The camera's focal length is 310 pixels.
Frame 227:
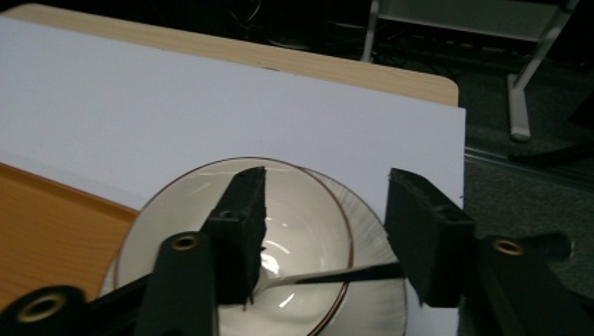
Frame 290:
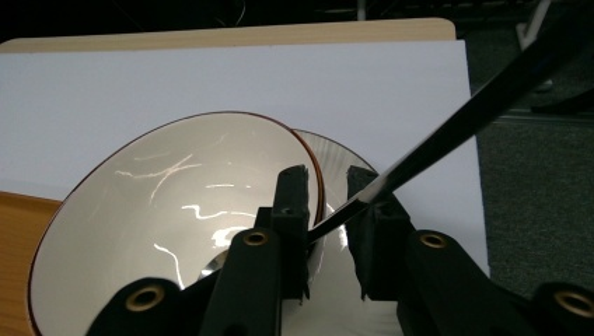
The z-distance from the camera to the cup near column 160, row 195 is 16.1 cm.
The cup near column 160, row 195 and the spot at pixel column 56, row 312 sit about 6.6 cm from each other.
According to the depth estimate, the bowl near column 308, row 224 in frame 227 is 17.9 cm from the camera.
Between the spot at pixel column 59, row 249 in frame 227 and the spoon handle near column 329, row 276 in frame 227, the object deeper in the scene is the spot at pixel column 59, row 249 in frame 227.
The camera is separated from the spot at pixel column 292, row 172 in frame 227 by 18.4 cm.
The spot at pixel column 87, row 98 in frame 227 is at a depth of 35.4 cm.
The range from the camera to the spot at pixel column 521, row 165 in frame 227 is 118.6 cm.
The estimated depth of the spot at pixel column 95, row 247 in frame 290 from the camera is 13.7 cm.
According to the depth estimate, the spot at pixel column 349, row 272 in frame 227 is 13.9 cm from the camera.
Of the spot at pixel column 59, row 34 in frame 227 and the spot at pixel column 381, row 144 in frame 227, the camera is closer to the spot at pixel column 381, row 144 in frame 227.
